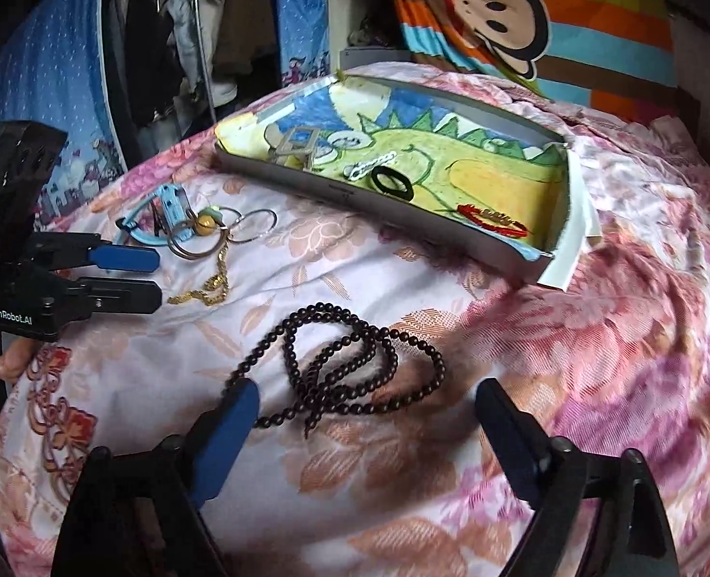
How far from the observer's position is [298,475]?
9.4cm

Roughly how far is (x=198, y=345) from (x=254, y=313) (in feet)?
0.131

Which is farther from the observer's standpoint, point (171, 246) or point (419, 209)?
point (171, 246)

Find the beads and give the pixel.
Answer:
[338,366]

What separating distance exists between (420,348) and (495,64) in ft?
4.709

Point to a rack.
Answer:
(180, 48)

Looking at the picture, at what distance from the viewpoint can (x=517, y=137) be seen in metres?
0.295

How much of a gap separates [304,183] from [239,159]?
0.284 feet

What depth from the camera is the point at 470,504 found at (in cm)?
9.7

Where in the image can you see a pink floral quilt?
(626, 361)

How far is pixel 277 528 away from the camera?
0.081 metres

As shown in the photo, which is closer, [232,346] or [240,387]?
[240,387]

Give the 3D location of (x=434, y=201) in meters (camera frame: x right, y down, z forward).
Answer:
(0.066, -0.074, 0.234)

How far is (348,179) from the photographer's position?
0.851 ft

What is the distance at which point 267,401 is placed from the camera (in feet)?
0.441

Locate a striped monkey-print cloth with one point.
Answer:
(579, 29)

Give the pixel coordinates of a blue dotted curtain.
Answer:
[49,72]

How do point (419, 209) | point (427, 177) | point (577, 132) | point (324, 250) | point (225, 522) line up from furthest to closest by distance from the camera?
point (577, 132), point (427, 177), point (324, 250), point (419, 209), point (225, 522)

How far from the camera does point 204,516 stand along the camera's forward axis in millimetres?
77

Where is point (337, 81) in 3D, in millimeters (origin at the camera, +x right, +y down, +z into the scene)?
(-29, -322, 377)

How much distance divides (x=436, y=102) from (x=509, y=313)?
1.046 feet

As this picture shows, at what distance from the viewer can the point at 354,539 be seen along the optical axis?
3.51 inches
